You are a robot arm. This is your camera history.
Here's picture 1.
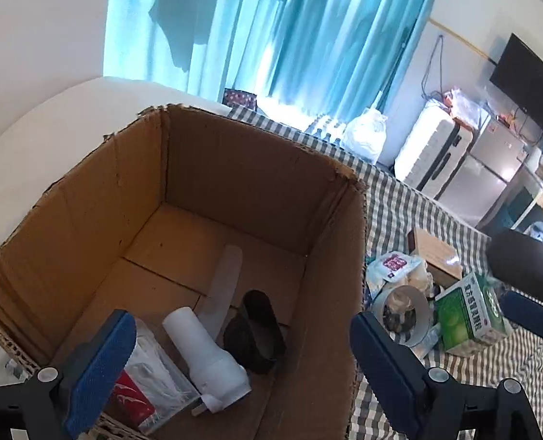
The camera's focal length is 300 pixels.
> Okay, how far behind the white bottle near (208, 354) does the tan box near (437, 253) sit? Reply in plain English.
The additional distance from the camera to the tan box near (437, 253), beyond the white bottle near (208, 354), is 204mm.
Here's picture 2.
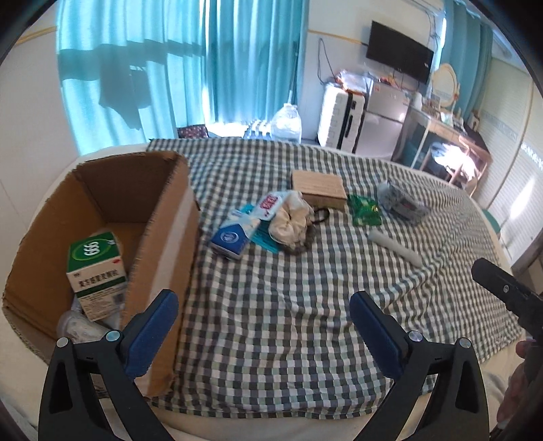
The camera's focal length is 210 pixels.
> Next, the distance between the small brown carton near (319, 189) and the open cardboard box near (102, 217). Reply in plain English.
distance from the small brown carton near (319, 189) to the open cardboard box near (102, 217) is roughly 427mm
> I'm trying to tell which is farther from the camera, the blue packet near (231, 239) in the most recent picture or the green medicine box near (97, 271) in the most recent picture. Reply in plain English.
As for the blue packet near (231, 239) in the most recent picture and the green medicine box near (97, 271) in the most recent picture, the farther away is the blue packet.
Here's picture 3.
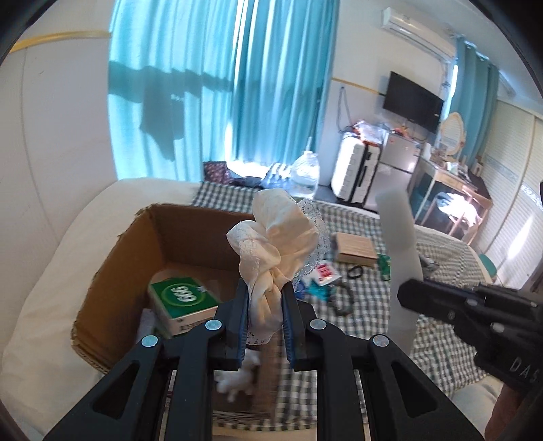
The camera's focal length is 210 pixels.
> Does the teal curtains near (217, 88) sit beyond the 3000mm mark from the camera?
no
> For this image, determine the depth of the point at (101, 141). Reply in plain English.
In this image, the depth of the point at (101, 141) is roughly 476mm.
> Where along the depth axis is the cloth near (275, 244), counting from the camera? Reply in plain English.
The cloth near (275, 244) appears at a camera distance of 116mm.
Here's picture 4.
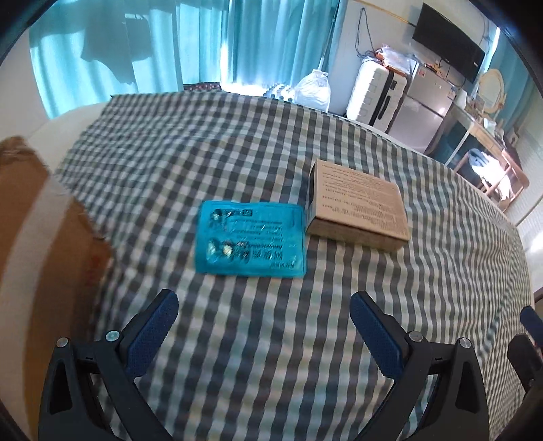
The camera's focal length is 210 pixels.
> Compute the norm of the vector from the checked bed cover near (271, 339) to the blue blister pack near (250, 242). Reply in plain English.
The distance separating the checked bed cover near (271, 339) and the blue blister pack near (250, 242) is roughly 83mm.
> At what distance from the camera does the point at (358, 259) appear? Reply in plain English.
The image puts the point at (358, 259) at a depth of 184mm.
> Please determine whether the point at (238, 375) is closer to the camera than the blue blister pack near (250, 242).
yes
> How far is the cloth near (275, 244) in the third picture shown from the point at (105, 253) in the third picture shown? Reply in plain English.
The straight-line distance between the cloth near (275, 244) in the third picture shown and the point at (105, 253) in the third picture shown is 468mm.
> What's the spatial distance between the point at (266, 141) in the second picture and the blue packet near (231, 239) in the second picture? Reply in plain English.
The blue packet near (231, 239) in the second picture lies at a distance from the point at (266, 141) in the second picture of about 288mm.
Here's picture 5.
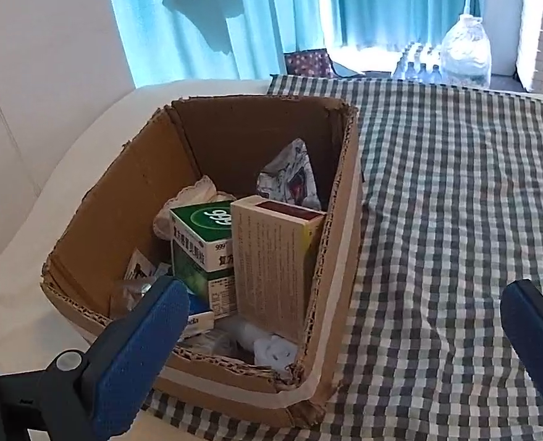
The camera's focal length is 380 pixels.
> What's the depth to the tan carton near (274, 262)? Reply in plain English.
The distance from the camera to the tan carton near (274, 262) comes out to 280mm.
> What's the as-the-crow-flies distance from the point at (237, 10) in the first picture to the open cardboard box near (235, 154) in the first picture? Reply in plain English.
The distance of the point at (237, 10) in the first picture from the open cardboard box near (235, 154) in the first picture is about 1168mm.
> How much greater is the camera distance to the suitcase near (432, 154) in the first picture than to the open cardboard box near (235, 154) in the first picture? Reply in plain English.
The range offset of the suitcase near (432, 154) in the first picture beyond the open cardboard box near (235, 154) in the first picture is 1287mm.
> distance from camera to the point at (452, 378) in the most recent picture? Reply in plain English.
Measured from the camera, the point at (452, 378) in the most recent picture is 282mm away.
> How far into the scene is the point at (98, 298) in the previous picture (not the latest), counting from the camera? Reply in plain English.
Along the camera's viewing axis, the point at (98, 298) in the previous picture (not the latest) is 142mm out.
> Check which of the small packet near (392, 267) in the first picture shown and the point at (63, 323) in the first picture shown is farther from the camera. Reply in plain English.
Seen from the camera, of the small packet near (392, 267) in the first picture shown and the point at (63, 323) in the first picture shown the further one is the small packet near (392, 267) in the first picture shown.
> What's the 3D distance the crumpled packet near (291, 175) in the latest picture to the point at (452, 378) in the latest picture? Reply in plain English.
The crumpled packet near (291, 175) in the latest picture and the point at (452, 378) in the latest picture sit about 231mm from each other.
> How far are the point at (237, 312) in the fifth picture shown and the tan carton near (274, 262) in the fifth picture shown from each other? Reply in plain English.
The point at (237, 312) in the fifth picture shown and the tan carton near (274, 262) in the fifth picture shown are 74mm apart.
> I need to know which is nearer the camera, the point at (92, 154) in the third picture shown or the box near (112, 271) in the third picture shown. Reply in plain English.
In the comparison between the point at (92, 154) in the third picture shown and the box near (112, 271) in the third picture shown, the closer to the camera is the box near (112, 271) in the third picture shown.
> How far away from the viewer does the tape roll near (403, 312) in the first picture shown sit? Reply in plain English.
The range from the camera to the tape roll near (403, 312) in the first picture shown is 360mm.
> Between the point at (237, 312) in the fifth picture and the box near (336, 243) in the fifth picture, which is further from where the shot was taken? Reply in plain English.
Between the box near (336, 243) in the fifth picture and the point at (237, 312) in the fifth picture, the object deeper in the scene is the point at (237, 312) in the fifth picture.
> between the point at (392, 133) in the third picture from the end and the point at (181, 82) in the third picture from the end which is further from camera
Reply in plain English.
Between the point at (392, 133) in the third picture from the end and the point at (181, 82) in the third picture from the end, the greater distance from the camera belongs to the point at (392, 133) in the third picture from the end.
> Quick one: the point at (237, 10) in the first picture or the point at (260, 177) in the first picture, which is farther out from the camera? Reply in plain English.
Between the point at (260, 177) in the first picture and the point at (237, 10) in the first picture, the one lying at greater depth is the point at (237, 10) in the first picture.
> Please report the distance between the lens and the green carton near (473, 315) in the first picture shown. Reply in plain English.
The camera sees the green carton near (473, 315) in the first picture shown at a depth of 308mm.
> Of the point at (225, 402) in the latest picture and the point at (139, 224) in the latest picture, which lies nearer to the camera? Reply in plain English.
Comparing the point at (225, 402) in the latest picture with the point at (139, 224) in the latest picture, the nearer to the camera is the point at (225, 402) in the latest picture.
